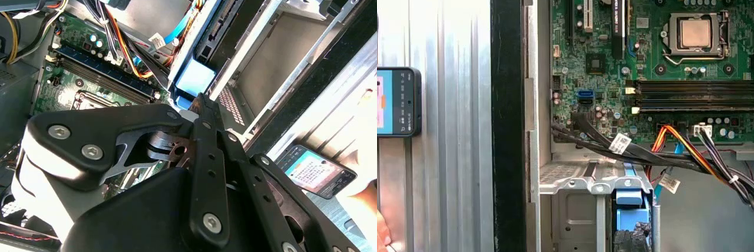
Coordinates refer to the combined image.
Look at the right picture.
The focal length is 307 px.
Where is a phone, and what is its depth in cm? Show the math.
Location: (391, 101)
Edge pixels: (392, 66), (392, 137)
Size in pixels = 137 - 66 = 71 px
Real size ≈ 7.9 cm
Depth = focal length · real size / size in pixels = 307 · 7.9 / 71 = 34.2 cm
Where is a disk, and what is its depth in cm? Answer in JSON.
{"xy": [629, 197], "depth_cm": 19.2}
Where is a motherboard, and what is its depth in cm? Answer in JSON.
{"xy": [674, 19], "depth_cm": 33.2}
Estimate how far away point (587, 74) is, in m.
0.34
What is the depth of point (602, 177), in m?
0.22
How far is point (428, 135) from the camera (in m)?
0.36
